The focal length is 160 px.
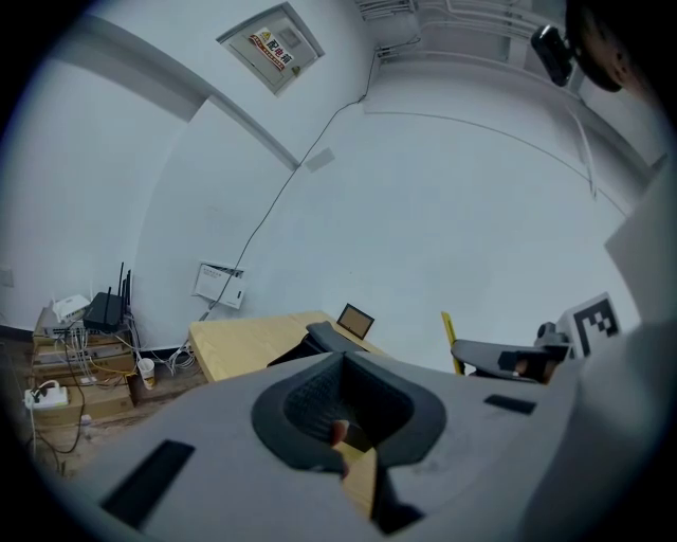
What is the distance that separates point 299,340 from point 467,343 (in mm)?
450

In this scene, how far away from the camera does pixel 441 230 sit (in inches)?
24.73

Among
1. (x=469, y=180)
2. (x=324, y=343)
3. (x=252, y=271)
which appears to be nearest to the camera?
(x=324, y=343)

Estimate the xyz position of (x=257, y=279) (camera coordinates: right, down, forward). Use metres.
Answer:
(-0.575, 0.069, 1.043)

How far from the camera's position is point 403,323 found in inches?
25.38

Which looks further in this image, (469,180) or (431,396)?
(469,180)

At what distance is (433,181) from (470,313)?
0.637 meters

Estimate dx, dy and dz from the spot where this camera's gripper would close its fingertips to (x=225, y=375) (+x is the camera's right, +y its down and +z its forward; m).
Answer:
(-0.221, 0.144, 0.119)

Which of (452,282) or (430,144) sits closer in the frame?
(452,282)

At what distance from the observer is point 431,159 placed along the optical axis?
26.76 inches

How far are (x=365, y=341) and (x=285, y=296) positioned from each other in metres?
0.530

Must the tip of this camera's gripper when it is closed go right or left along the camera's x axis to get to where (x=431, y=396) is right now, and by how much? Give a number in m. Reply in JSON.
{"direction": "right", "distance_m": 0.031}

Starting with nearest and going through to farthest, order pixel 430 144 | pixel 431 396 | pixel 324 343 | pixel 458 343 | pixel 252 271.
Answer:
pixel 431 396, pixel 458 343, pixel 324 343, pixel 430 144, pixel 252 271

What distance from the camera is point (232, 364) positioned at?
260mm

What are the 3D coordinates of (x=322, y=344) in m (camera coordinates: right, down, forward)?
(-0.042, 0.179, 0.361)

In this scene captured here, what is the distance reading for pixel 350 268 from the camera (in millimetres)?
781

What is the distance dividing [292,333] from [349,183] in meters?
0.830

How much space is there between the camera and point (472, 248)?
56.3cm

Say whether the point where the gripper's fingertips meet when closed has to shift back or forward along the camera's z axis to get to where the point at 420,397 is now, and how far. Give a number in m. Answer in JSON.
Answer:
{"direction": "back", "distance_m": 0.058}

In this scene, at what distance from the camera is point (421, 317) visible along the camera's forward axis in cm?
61.8

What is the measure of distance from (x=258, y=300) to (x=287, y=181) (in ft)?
2.702

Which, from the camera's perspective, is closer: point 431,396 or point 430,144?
point 431,396

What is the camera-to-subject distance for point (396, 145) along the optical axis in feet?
2.534

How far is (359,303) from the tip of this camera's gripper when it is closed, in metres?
0.643

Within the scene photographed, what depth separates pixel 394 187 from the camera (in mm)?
746

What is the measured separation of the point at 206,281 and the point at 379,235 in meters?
0.982

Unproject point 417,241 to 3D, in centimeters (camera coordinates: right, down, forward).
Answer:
(34.7, -12.7, 66.8)
